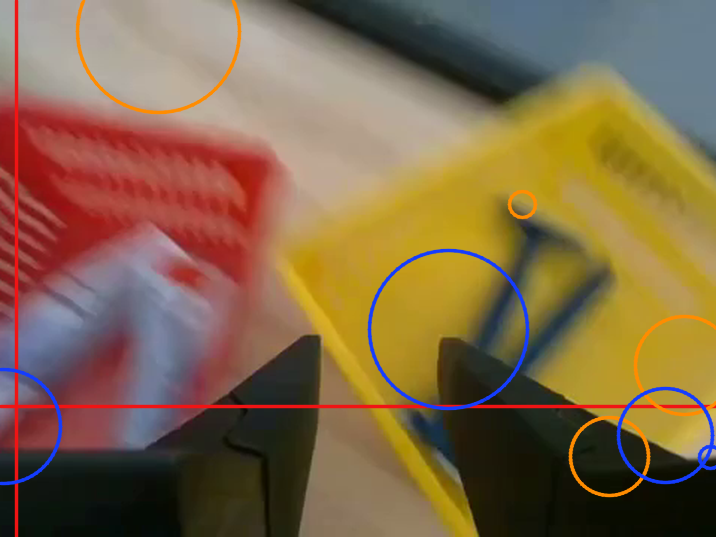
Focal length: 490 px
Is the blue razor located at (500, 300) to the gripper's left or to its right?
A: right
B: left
A
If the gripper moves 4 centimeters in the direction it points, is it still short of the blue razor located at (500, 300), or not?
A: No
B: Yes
B
